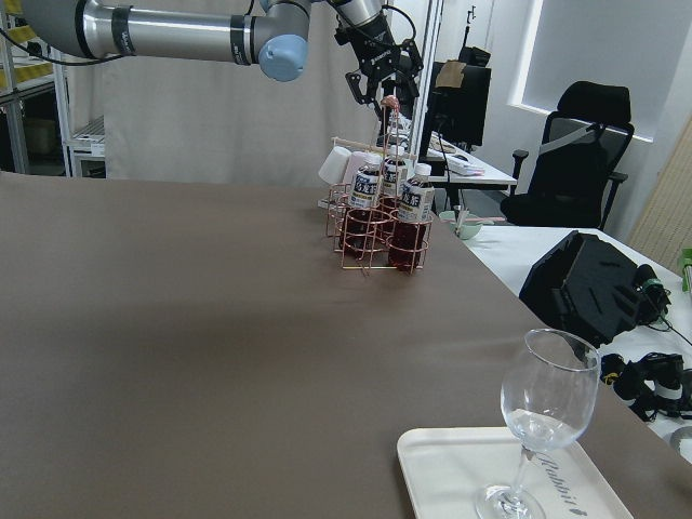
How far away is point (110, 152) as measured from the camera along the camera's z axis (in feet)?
6.42

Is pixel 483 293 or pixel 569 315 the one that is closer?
pixel 569 315

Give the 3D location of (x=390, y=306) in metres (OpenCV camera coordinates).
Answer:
(0.077, 0.086, 0.886)

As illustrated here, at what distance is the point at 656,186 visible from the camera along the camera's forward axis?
8.690ft

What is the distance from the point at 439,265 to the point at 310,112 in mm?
1171

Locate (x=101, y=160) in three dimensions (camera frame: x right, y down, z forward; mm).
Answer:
(-984, -389, 1998)

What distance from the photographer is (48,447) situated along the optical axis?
1.740ft

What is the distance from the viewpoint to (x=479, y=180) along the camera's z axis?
2.27 m

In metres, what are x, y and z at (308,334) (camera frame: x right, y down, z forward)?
(-0.060, 0.120, 0.780)

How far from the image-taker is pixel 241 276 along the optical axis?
0.94 meters

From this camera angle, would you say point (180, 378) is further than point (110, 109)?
No

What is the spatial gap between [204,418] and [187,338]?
176 millimetres

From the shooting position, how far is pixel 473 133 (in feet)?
7.17

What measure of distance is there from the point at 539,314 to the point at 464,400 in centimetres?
34.8

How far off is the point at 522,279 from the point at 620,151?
226.2cm

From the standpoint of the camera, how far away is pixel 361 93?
106.9 cm

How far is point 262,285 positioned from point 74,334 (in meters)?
0.31

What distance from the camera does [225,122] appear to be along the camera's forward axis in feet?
6.48

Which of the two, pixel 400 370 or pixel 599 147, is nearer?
pixel 400 370

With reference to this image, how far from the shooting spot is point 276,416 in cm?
60.6

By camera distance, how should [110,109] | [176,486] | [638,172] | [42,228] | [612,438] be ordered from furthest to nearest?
[638,172], [110,109], [42,228], [612,438], [176,486]

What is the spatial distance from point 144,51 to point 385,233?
570 mm

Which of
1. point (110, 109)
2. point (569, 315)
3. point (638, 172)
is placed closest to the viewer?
point (569, 315)
